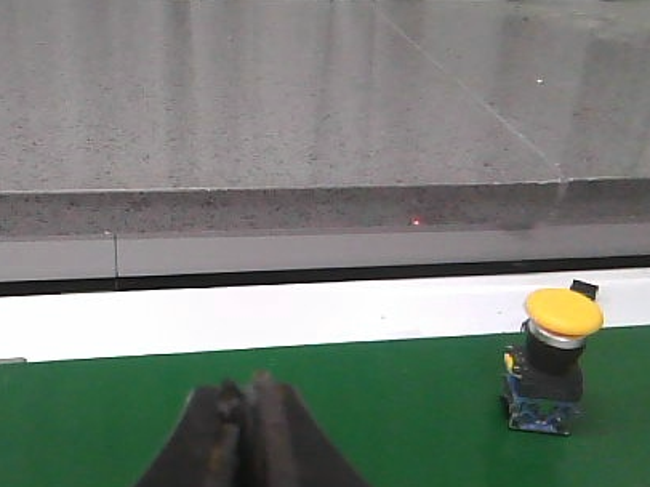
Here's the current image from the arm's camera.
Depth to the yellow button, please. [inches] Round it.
approximately 17in
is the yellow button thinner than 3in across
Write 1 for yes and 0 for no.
1
